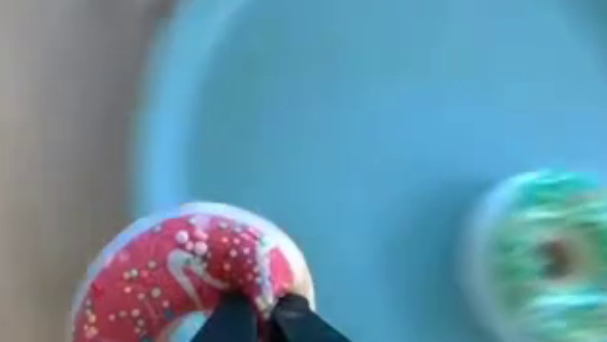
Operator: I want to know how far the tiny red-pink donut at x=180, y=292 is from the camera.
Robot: About 108 millimetres.
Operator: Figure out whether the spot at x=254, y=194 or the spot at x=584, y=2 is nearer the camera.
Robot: The nearer one is the spot at x=254, y=194.
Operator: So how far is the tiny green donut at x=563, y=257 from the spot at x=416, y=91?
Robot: Roughly 62 millimetres in a straight line.
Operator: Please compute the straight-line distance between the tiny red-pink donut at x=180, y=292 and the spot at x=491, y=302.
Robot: I get 105 millimetres.
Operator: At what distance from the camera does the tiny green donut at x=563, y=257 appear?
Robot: It's 185 millimetres away.
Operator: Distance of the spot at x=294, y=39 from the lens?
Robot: I'd estimate 183 millimetres.
